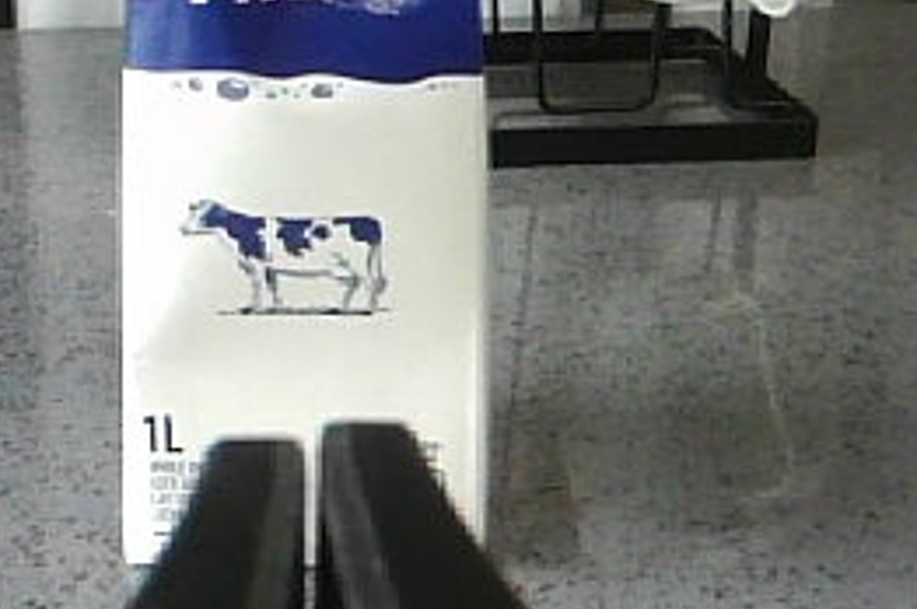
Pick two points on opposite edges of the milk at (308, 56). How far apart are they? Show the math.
True size ≈ 6.5 cm
Edges: (127, 56), (481, 56)
Size in the image = 481 - 127 = 354 px
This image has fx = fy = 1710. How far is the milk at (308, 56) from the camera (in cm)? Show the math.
Depth = focal length * true size / size in the image = 1710 * 6.5 / 354 = 31.4 cm
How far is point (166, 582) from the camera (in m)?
0.092
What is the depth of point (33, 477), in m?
0.393
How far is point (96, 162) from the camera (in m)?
0.600
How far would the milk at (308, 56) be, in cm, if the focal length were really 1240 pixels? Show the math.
Depth = focal length * true size / size in the image = 1240 * 6.5 / 354 = 22.8 cm
